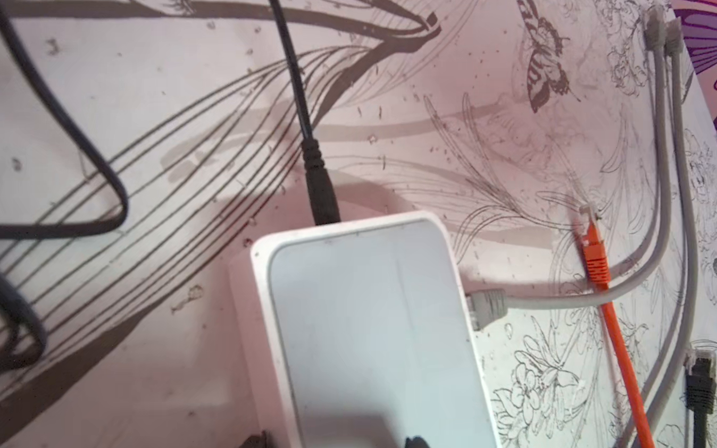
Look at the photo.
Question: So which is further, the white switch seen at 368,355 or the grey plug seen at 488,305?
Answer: It would be the grey plug.

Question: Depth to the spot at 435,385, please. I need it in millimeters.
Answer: Roughly 101 millimeters from the viewpoint.

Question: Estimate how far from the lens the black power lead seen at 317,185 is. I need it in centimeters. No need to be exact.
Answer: 11 centimeters from the camera.

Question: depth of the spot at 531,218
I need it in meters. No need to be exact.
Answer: 0.20 meters from the camera.

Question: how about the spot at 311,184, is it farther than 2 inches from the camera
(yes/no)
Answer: yes

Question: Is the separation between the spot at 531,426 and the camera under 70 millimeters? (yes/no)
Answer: no

